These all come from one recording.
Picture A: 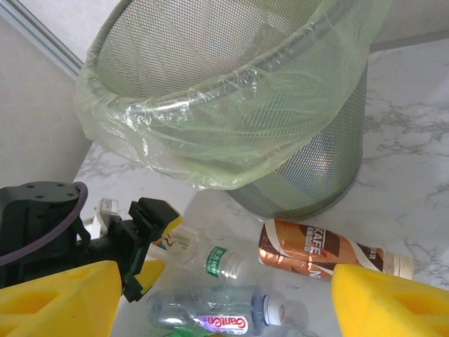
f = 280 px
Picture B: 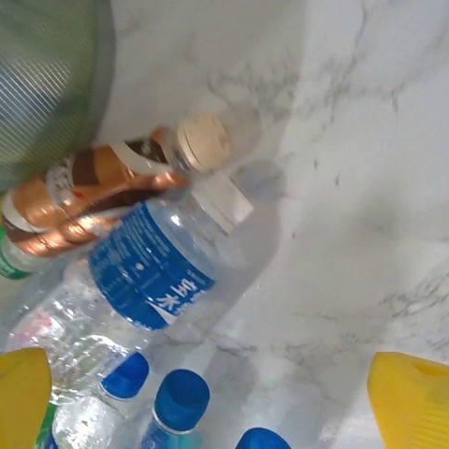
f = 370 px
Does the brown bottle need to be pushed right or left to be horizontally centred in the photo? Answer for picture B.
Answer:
right
